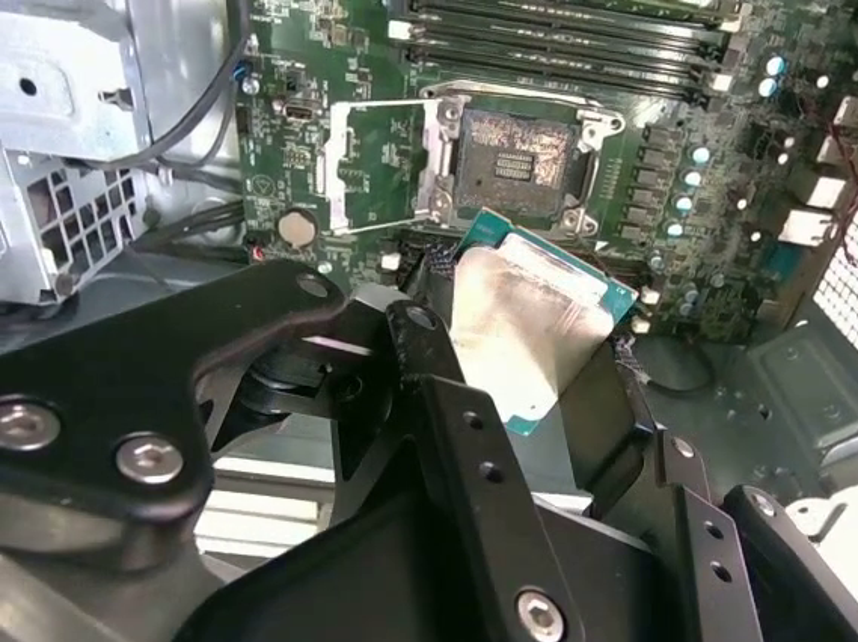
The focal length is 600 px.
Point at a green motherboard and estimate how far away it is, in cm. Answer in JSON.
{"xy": [638, 131], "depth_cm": 30.0}
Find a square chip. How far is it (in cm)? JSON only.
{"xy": [514, 157], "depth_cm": 30.6}
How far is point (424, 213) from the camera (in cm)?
32.4
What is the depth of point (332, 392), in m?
0.107
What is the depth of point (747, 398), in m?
0.309
